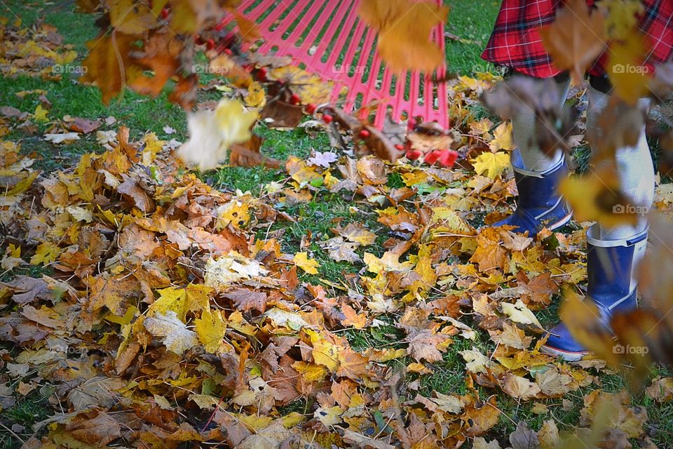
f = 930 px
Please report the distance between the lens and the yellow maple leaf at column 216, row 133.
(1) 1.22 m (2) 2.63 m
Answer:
(1)
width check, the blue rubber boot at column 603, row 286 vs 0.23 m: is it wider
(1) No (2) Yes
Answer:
(1)
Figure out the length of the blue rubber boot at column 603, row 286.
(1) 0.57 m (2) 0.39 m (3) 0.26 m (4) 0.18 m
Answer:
(3)
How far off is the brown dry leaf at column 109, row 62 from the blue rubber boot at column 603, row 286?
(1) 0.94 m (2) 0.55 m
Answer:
(1)
